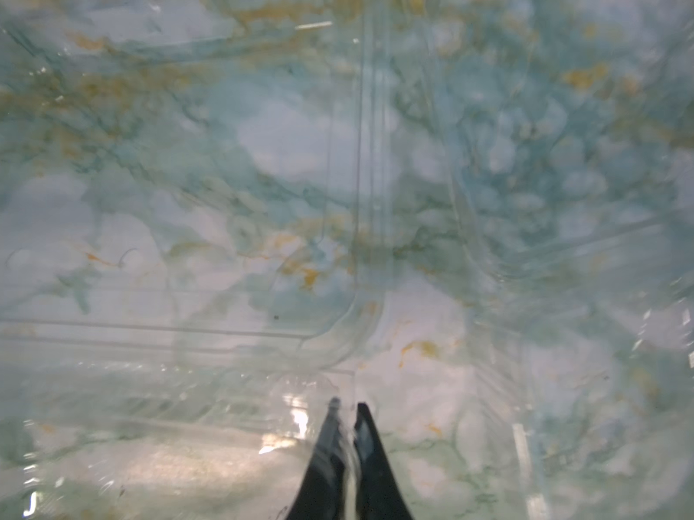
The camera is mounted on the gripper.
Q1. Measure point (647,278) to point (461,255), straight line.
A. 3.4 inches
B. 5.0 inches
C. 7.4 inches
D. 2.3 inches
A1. B

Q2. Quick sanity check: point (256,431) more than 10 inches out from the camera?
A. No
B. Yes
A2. A

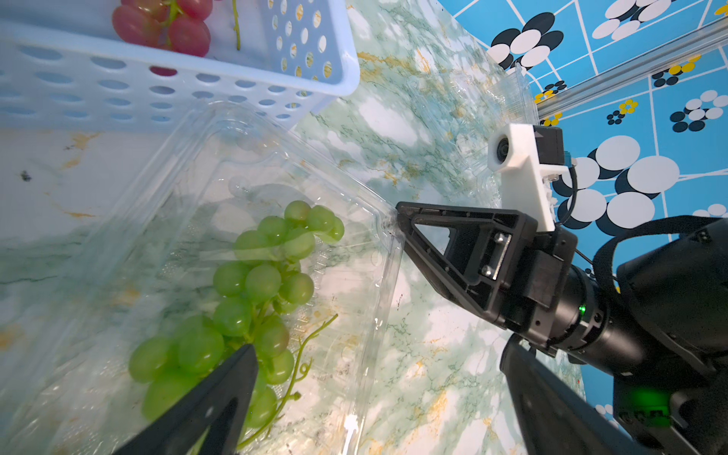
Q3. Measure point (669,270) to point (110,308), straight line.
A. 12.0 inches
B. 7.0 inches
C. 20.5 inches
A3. A

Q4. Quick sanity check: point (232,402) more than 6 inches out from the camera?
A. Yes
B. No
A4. B

